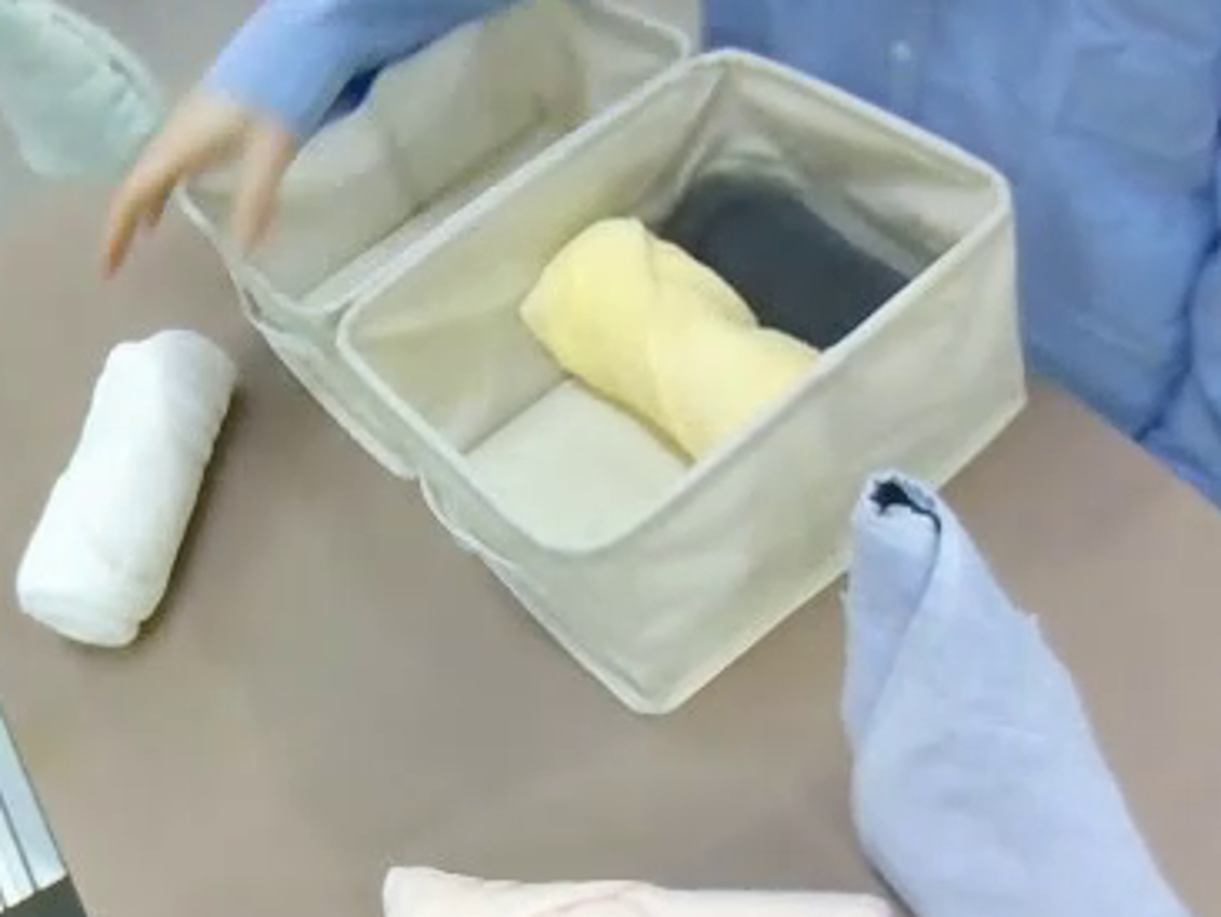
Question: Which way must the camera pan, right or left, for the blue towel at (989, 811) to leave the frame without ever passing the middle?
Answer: left

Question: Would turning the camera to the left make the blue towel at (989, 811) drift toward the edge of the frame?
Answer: yes

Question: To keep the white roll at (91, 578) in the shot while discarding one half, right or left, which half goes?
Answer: right

